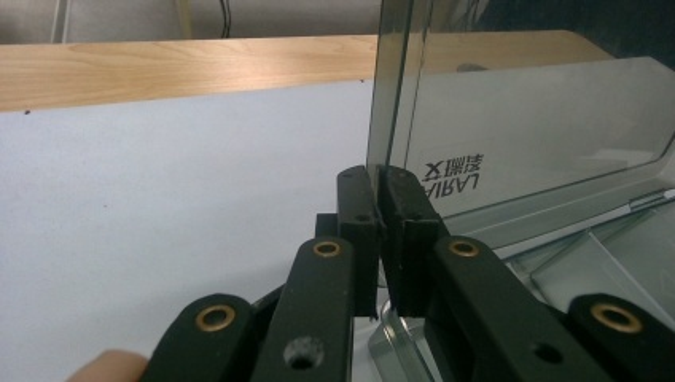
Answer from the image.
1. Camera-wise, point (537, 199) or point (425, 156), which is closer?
Point (425, 156)
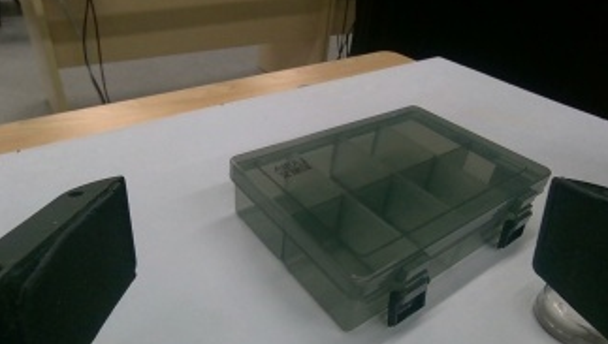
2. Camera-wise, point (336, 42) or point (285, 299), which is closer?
Point (285, 299)
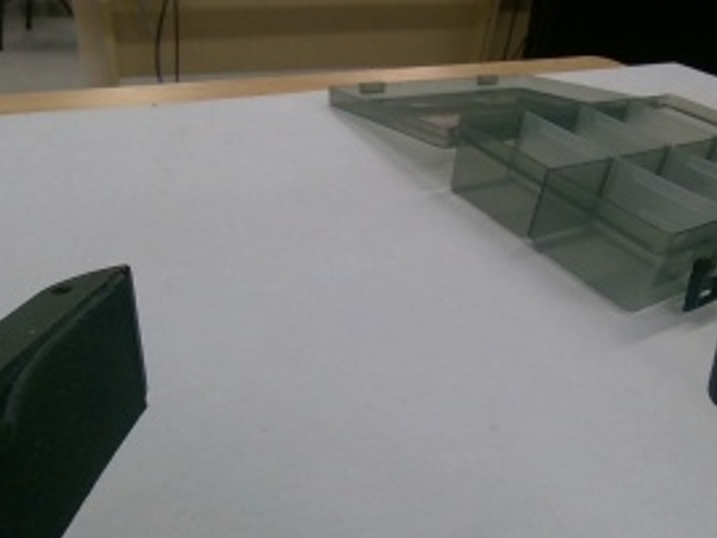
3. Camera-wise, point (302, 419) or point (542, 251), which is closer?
Point (302, 419)
